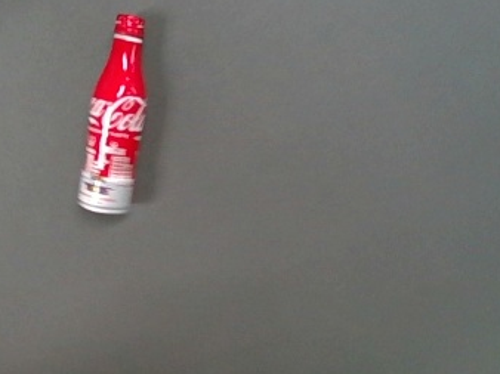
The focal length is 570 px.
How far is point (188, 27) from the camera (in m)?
0.556
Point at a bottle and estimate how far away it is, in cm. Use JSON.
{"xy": [117, 107], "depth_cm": 52.4}
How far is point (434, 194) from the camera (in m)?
0.598
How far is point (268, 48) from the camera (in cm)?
56.1
